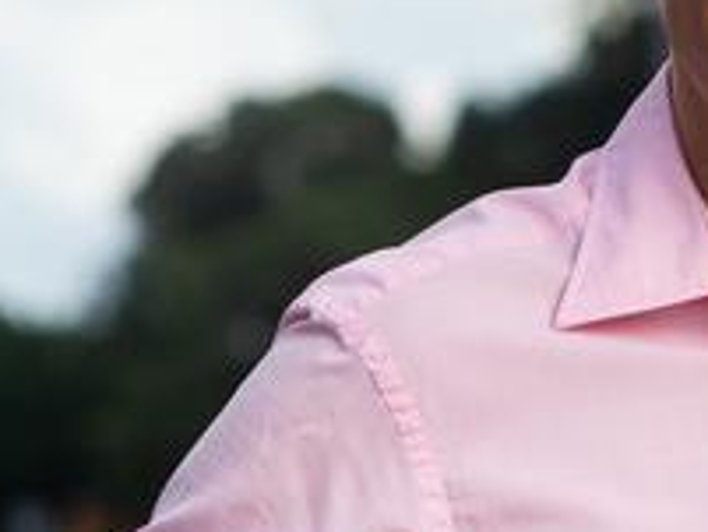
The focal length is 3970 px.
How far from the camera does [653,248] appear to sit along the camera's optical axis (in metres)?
2.67

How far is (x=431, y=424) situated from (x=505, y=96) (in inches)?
2320

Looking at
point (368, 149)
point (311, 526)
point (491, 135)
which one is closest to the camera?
point (311, 526)

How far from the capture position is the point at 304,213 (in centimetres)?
6613

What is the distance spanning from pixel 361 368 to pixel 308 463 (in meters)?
0.07

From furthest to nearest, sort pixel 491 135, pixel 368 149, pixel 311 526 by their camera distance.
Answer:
1. pixel 368 149
2. pixel 491 135
3. pixel 311 526

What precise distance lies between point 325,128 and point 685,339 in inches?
3026

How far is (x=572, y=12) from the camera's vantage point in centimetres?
5830

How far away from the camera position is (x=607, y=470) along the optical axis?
2.60 meters

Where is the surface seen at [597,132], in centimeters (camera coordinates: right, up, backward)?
(333, 183, -5426)

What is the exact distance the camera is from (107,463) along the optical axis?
223 ft

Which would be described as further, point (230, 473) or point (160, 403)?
point (160, 403)

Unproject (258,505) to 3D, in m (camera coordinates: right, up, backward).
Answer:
(-0.06, -0.16, -2.59)

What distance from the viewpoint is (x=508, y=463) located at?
2.59 meters

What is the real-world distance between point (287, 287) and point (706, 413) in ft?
205

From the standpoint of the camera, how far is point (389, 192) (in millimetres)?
66614

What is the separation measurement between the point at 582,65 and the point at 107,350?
17.1 meters

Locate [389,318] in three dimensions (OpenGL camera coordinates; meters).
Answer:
(0.02, -0.03, -2.61)

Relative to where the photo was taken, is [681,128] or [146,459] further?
[146,459]

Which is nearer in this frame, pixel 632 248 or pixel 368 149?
pixel 632 248

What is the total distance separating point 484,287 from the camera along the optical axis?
105 inches

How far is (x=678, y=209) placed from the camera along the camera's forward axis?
8.93 ft

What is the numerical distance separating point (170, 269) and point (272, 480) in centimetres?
6529
